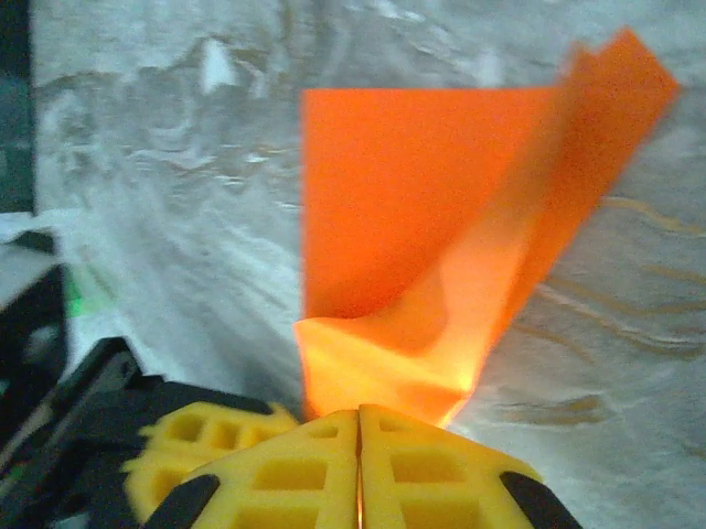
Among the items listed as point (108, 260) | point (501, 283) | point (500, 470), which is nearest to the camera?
point (500, 470)

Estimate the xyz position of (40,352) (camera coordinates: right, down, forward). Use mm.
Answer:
(-81, 22, 109)

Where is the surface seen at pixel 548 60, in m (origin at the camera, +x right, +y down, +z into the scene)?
(0.036, -0.038, 0.079)

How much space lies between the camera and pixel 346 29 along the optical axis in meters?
0.109

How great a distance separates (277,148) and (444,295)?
7.4cm

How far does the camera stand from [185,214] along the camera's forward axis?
0.187 meters

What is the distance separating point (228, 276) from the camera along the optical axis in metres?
0.172

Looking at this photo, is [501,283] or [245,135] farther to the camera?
[245,135]

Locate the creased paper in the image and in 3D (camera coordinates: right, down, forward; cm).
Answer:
(408,211), at (1.3, -1.3, 10.4)

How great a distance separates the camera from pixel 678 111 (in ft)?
0.221

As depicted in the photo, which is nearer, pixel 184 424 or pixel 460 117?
pixel 460 117

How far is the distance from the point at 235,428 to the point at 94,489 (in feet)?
0.131

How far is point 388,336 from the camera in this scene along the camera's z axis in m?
0.109

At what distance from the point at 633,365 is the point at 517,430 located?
0.099 feet

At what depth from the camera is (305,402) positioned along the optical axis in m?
0.149

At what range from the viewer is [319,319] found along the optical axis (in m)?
0.131

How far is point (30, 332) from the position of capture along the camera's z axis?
10.2cm

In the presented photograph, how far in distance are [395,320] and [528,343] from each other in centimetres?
3.2
